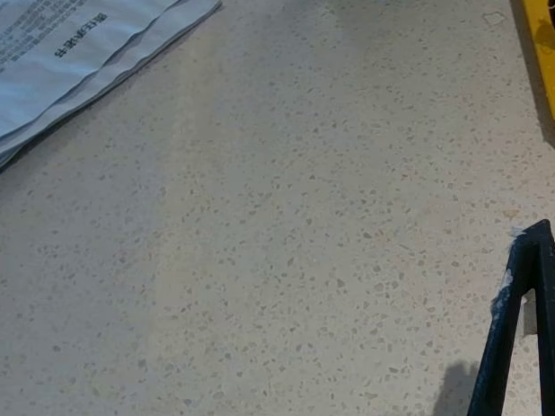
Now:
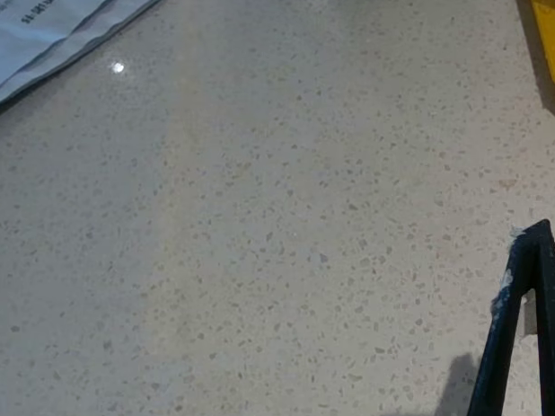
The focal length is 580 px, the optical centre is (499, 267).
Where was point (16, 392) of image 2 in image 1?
[59, 407]
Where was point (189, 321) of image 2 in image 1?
[217, 341]
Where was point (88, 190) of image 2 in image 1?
[120, 217]
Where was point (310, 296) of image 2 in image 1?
[328, 319]
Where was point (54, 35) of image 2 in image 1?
[86, 69]
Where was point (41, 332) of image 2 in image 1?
[80, 351]
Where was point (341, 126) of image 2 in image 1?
[356, 157]
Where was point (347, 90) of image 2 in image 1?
[361, 123]
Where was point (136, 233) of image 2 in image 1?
[166, 258]
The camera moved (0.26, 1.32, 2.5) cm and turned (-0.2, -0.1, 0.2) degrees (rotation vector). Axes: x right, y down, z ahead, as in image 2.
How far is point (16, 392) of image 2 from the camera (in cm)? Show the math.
Match in image 1: (59, 407)
Lens distortion: too large to triangulate
Depth by eye ≈ 28.4 cm
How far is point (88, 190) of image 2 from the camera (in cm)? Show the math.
Match in image 1: (120, 217)
Lens distortion: small
Without the rotation = (120, 217) rotated by (0.2, 0.1, -0.2) degrees = (121, 216)
Parallax in x = 121 - 88 = 33 px
Pixels from centre = 121 - 499 = -378 px
Depth = (focal length · move right - pixels from centre · move ahead) / parallax = (580 · 0.26 - (-378) · 2.5) / 33 = (150.8 - (-945)) / 33 = 1095.8 / 33 = 33.2 cm
